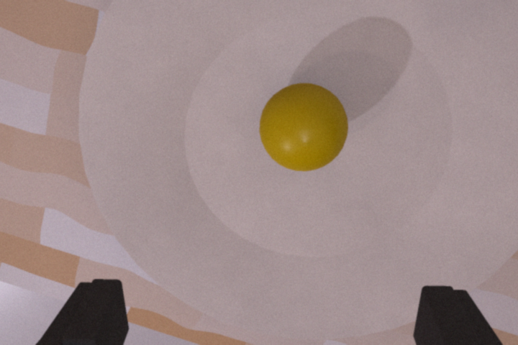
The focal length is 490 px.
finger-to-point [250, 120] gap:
5 inches
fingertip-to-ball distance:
4 inches
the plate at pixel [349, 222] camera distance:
11 inches
